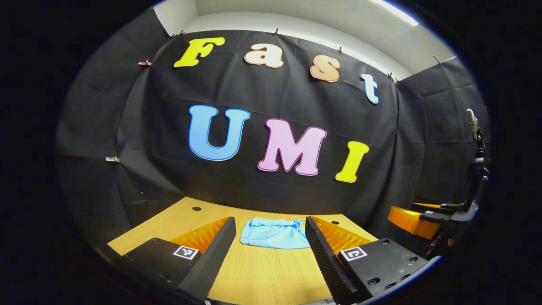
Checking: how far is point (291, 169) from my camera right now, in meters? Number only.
0.801
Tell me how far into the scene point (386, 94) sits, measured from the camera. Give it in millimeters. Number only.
793
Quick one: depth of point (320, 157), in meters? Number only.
0.804
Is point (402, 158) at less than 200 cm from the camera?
yes
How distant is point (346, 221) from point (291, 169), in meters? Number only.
0.545
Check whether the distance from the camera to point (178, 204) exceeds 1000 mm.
no
